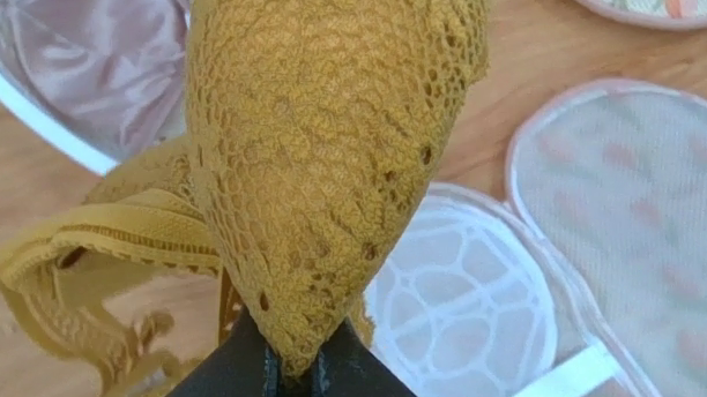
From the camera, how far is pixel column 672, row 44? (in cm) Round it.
About 58 cm.
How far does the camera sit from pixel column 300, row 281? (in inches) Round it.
About 4 in.
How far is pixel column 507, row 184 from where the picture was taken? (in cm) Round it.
About 53 cm.
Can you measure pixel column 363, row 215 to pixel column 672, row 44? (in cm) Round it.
About 55 cm.
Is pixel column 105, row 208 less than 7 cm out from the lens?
No.
